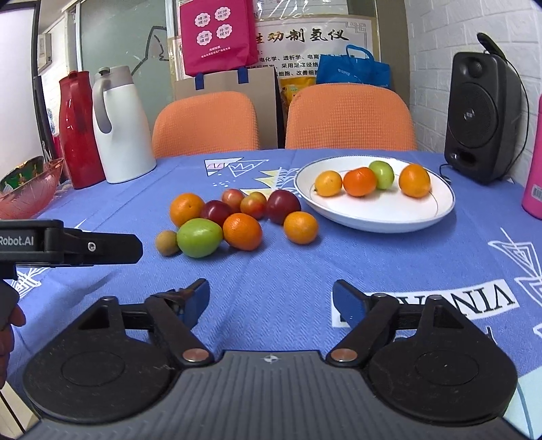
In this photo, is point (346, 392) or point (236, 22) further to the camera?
point (236, 22)

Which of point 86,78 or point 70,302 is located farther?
point 86,78

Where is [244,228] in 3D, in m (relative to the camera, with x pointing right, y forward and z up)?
(-0.025, 0.227, -0.007)

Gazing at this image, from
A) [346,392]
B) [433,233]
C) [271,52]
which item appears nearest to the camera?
[346,392]

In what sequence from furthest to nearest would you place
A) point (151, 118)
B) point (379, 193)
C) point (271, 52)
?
point (151, 118) → point (271, 52) → point (379, 193)

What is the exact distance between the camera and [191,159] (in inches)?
21.92

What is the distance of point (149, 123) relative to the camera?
1.192m

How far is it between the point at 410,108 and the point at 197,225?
1.097 metres

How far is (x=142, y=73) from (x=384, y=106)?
121.1cm

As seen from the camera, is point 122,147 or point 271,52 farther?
point 271,52

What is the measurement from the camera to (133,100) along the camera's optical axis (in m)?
0.436

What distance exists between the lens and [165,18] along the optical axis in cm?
88.5

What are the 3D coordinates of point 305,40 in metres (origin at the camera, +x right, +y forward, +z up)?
(0.138, 0.875, 0.769)

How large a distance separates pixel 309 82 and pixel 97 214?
0.952 meters

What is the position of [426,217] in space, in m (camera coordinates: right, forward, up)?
(0.175, 0.250, 0.004)

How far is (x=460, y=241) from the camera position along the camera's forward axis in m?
0.217

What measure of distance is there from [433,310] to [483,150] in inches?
15.75

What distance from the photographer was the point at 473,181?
0.345 metres

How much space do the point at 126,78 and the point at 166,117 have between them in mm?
289

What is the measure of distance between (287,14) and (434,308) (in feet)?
3.874

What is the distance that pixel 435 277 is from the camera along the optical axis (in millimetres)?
183

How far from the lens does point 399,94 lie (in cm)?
91.1

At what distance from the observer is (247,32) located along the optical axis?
2.538ft
